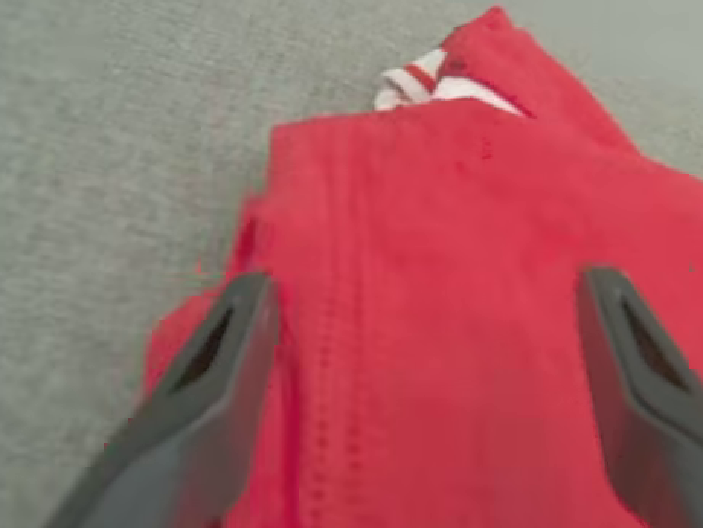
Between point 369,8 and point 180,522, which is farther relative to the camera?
point 369,8

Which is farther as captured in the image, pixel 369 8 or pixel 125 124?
pixel 369 8

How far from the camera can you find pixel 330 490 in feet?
0.337

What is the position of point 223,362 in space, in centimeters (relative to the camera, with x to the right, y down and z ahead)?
(-1.5, 1.2, 9.1)

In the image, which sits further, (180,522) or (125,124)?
(125,124)

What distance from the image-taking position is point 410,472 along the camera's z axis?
107 millimetres

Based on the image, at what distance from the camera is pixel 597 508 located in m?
0.114

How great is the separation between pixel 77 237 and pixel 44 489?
46 millimetres

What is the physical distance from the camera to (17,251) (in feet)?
0.444

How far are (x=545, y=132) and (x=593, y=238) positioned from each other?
0.088ft

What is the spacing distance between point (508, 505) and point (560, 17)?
20.24 inches

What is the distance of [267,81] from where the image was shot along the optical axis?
0.600 ft

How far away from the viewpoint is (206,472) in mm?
84

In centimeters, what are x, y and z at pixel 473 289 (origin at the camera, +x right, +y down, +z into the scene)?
(2.1, 0.4, 12.7)

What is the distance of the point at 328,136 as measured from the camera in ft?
0.476

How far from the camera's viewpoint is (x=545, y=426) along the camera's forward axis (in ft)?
0.386

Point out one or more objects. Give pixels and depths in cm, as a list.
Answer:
- garment [488,374]: 11.9 cm

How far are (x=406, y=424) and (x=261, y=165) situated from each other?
7.7 centimetres
